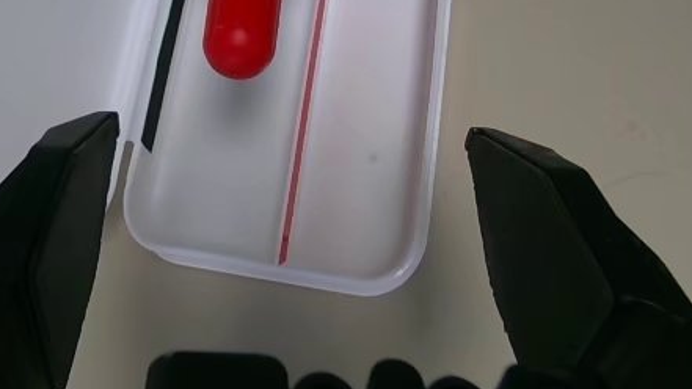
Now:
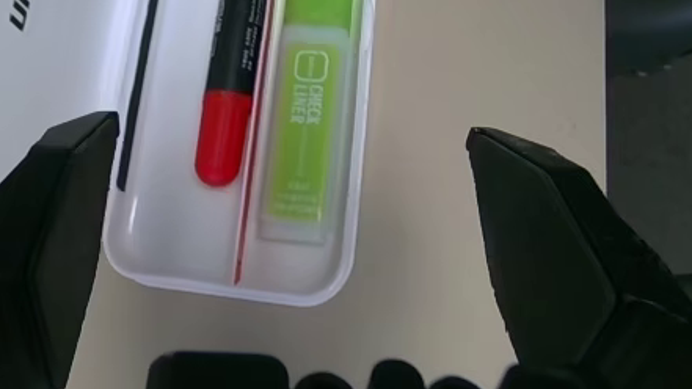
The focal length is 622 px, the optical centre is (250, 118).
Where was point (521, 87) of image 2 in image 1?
[641, 37]
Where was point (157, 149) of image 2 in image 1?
[192, 105]
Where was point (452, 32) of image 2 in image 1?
out of view
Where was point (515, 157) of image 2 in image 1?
on the gripper
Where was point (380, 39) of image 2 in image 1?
out of view
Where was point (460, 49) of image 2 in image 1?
out of view
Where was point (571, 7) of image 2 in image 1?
out of view
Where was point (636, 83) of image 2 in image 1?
out of view
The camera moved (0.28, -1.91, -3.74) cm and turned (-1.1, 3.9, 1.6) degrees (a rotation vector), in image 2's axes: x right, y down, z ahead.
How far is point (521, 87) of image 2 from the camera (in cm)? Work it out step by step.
Same point in image 1: (641, 37)
Lens distortion: small
Corrected for the turn = (641, 37) rotated by (1.1, -3.9, -1.6) degrees = (583, 18)
Disparity in y = 18 - 87 = -69 px
Pixels from centre = 18 - 118 = -100 px
Depth = (focal length * move down - pixels from centre * move ahead) / disparity = (622 * (-1.91) - (-100) * (-3.74)) / (-69) = (-1188.02 - 374) / (-69) = -1562.02 / (-69) = 22.6 cm
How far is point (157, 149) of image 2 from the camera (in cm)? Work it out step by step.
Same point in image 1: (192, 105)
Lens distortion: small
Corrected for the turn = (192, 105) rotated by (1.1, -3.9, -1.6) degrees = (148, 95)
Disparity in y = 95 - 149 = -54 px
Pixels from centre = 95 - 118 = -23 px
Depth = (focal length * move down - pixels from centre * move ahead) / disparity = (622 * (-1.91) - (-23) * (-3.74)) / (-54) = (-1188.02 - 86.02) / (-54) = -1274.04 / (-54) = 23.6 cm
